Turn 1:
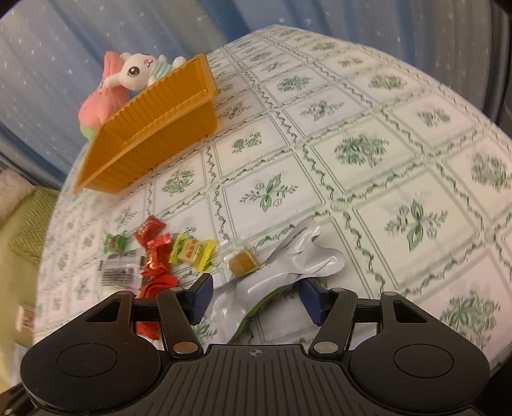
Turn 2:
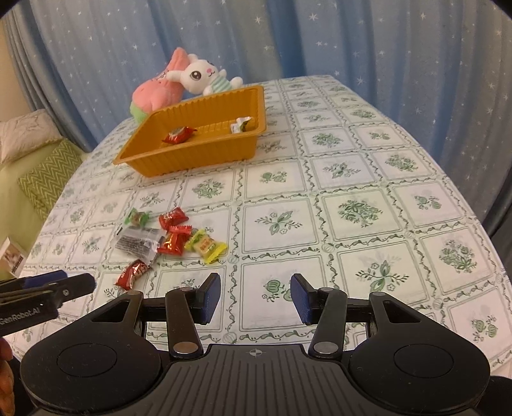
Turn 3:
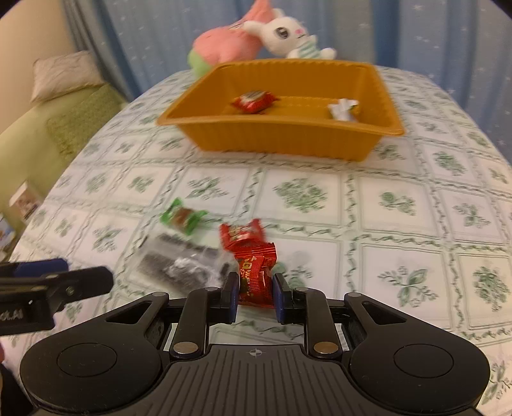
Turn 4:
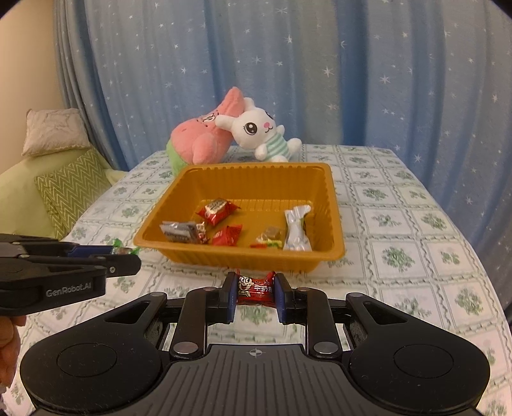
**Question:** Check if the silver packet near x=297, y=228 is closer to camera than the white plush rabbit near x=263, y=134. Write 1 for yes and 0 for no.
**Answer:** 1

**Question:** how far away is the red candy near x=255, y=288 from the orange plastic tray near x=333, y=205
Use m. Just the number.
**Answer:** 0.223

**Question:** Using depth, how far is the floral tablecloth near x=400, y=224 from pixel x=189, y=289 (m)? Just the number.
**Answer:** 0.355

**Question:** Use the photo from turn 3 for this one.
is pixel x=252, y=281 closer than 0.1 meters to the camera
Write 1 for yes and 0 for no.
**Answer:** 0

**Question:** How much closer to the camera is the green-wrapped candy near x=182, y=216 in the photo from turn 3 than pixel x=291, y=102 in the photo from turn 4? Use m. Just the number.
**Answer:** 0.520

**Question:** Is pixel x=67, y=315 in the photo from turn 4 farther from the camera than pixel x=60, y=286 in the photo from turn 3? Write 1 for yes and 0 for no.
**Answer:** 1

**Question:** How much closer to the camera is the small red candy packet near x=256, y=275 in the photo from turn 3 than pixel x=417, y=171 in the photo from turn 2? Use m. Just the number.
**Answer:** 0.160

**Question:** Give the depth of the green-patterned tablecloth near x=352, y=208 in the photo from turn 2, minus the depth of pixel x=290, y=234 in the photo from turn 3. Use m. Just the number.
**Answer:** 0.071

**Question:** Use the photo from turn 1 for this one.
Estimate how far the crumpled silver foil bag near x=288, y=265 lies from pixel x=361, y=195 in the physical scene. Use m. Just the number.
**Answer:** 0.087

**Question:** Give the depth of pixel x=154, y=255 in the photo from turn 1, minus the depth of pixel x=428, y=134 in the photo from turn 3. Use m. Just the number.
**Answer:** -0.054

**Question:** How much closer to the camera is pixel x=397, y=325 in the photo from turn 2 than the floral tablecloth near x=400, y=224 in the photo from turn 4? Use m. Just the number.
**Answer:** 0.300

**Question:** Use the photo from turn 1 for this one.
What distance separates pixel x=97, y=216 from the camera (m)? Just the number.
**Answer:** 0.355

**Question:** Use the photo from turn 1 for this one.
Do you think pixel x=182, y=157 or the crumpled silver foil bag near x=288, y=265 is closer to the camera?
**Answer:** crumpled silver foil bag near x=288, y=265

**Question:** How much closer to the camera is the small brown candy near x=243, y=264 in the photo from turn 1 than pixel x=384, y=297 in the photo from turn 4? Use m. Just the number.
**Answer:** 0.082

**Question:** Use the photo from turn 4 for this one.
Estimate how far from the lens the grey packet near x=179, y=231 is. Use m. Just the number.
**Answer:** 0.283

